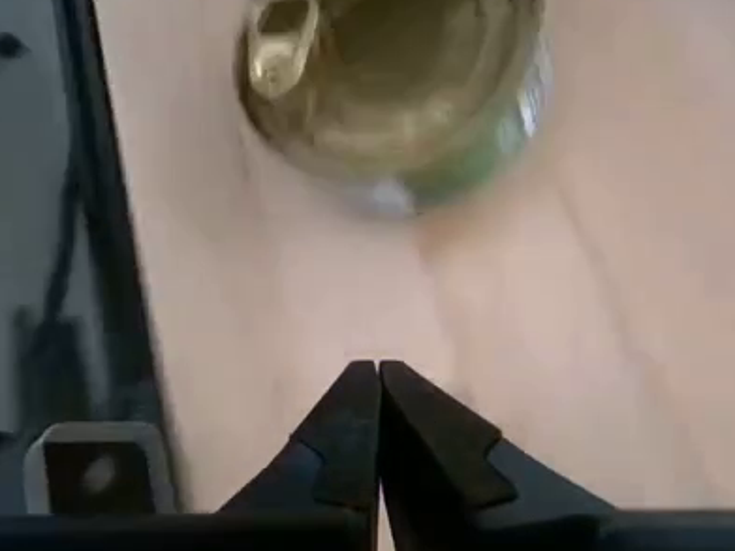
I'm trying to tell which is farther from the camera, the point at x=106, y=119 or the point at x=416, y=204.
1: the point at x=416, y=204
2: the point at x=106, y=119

2

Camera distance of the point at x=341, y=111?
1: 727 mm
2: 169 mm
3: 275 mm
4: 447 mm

2

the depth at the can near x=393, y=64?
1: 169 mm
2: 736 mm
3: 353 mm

1

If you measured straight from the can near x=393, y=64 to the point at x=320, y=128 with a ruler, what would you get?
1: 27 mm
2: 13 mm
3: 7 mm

1

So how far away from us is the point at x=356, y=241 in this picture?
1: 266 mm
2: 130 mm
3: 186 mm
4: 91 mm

3

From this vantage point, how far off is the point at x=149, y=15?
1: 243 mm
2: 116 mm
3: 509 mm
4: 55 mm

1

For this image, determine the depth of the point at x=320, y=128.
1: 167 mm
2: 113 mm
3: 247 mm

1

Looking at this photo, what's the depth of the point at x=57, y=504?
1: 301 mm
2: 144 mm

2

